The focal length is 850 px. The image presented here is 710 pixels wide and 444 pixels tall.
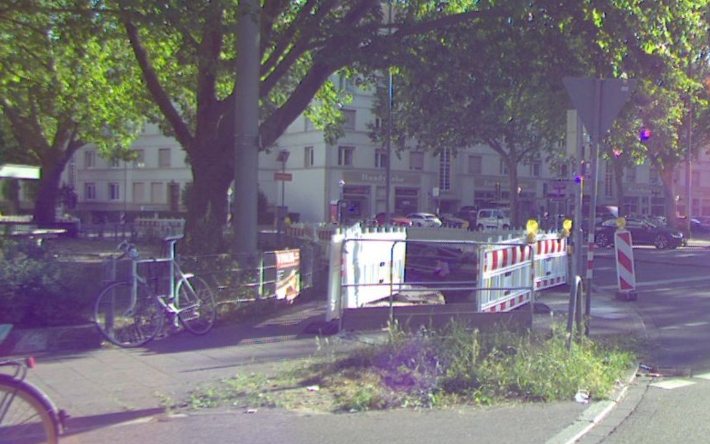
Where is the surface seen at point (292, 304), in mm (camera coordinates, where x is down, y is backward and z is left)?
(1152, -12592, 871)

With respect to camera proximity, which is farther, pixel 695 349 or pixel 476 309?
pixel 476 309

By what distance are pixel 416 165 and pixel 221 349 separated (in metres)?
67.7

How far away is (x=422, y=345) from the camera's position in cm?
785

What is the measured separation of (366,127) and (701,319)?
62.0 metres

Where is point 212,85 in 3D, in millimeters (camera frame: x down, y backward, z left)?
(-3029, -20349, 3187)

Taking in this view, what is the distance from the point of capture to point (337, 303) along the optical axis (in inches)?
420

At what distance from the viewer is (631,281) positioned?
705 inches

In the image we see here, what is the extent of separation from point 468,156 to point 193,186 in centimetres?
5940

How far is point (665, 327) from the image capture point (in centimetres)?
1079

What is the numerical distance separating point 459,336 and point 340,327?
1.57 meters

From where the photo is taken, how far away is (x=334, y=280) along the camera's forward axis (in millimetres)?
10431

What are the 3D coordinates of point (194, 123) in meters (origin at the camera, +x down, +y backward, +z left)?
(-2.19, -20.59, 3.62)

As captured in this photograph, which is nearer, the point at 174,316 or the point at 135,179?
the point at 174,316

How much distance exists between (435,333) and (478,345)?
55cm

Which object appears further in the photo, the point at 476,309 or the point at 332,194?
the point at 332,194

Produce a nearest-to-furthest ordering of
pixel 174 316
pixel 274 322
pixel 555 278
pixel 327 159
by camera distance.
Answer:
1. pixel 174 316
2. pixel 274 322
3. pixel 555 278
4. pixel 327 159

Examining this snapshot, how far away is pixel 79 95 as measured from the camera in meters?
36.2

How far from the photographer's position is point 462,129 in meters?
55.4

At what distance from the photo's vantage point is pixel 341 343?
27.5 feet

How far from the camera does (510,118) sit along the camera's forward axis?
5366 cm

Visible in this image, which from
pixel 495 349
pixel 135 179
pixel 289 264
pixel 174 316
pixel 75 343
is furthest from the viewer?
pixel 135 179

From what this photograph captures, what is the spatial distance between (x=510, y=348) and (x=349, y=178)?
64074 mm
